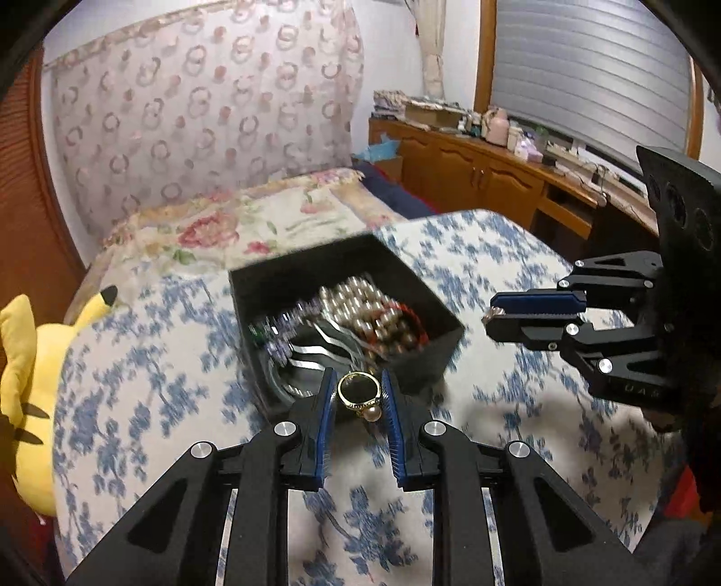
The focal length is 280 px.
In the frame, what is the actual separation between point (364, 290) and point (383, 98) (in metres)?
2.235

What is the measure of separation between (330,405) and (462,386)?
13.9cm

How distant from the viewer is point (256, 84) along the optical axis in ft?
4.361

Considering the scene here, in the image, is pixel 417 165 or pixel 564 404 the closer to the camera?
pixel 564 404

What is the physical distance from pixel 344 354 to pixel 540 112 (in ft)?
6.251

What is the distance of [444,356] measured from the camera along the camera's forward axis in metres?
0.178

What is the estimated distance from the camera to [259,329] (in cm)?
21.5

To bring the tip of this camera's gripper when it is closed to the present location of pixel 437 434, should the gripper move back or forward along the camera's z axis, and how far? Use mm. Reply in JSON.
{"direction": "back", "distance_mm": 55}

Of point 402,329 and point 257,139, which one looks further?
point 257,139

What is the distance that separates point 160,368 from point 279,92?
79.62 inches

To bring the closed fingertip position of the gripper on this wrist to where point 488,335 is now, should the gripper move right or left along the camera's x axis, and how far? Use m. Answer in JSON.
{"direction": "right", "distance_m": 0.072}

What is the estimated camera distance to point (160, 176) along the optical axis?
137.9 cm

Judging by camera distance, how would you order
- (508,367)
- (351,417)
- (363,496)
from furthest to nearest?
(508,367) → (351,417) → (363,496)

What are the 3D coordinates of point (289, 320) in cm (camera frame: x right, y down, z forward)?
(-5.1, 1.0, 19.5)

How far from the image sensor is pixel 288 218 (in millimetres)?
987

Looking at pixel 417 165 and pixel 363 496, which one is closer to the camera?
pixel 363 496

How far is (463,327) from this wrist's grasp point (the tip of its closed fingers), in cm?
7.7

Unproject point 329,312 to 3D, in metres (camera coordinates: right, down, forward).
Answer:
(-0.024, 0.004, 0.218)

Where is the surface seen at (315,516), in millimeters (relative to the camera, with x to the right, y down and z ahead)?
(-27, 125, 130)

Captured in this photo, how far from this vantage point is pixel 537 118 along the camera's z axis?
115.6 centimetres

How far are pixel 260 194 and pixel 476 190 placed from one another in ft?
3.736

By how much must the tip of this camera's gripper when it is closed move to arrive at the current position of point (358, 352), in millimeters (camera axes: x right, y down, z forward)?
(-1, -2, 69)

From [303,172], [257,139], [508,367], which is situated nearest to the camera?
[508,367]

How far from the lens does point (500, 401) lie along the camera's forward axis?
0.187m

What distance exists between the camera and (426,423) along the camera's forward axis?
0.081 metres

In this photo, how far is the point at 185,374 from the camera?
19.3cm

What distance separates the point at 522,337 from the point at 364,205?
1.036 meters
